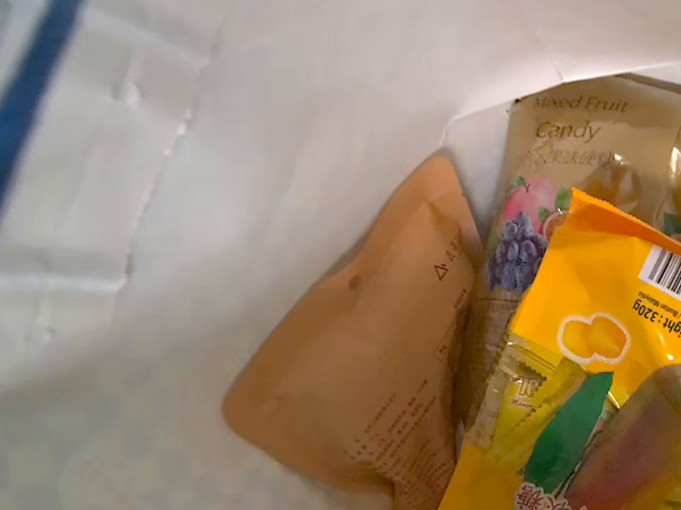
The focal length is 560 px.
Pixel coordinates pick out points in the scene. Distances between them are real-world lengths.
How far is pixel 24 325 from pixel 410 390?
0.164 m

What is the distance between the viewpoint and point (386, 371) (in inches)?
11.88

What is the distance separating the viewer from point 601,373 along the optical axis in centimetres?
21.9

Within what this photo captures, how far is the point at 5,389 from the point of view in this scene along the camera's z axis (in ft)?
0.677

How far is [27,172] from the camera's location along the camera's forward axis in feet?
0.619

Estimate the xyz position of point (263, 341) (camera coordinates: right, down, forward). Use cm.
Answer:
(-3.1, 3.8, 28.6)

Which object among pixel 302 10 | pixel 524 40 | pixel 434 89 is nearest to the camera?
pixel 302 10

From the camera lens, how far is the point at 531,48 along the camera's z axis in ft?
0.880

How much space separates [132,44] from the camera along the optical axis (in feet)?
0.621

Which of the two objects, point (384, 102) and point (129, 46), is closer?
point (129, 46)

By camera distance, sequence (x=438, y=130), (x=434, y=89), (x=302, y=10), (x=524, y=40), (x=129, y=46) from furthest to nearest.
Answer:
1. (x=438, y=130)
2. (x=434, y=89)
3. (x=524, y=40)
4. (x=302, y=10)
5. (x=129, y=46)

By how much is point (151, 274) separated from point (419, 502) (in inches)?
7.25

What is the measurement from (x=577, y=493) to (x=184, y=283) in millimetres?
173

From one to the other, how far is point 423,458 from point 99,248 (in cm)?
18.5

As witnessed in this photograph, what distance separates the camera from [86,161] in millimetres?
197

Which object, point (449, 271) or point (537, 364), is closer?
point (537, 364)

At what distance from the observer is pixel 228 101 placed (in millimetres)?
219

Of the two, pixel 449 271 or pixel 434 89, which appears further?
pixel 449 271

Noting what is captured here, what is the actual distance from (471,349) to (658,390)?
0.373 ft

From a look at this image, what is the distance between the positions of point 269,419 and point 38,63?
161 mm

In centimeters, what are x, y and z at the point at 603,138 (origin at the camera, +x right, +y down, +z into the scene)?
(13.4, -5.8, 27.2)

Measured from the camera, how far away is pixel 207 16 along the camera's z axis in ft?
0.643

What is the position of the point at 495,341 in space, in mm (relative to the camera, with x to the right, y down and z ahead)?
(82, 43, 292)
